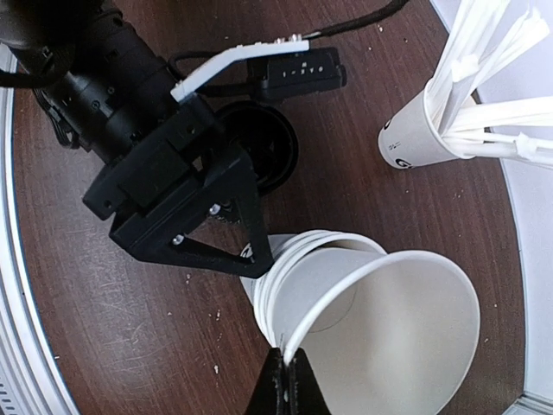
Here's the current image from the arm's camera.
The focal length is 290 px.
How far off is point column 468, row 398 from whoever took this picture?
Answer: 34.4 cm.
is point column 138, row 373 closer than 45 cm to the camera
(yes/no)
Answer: Yes.
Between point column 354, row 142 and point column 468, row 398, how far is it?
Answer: 45.4 cm.
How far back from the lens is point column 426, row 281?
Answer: 12.1 cm.
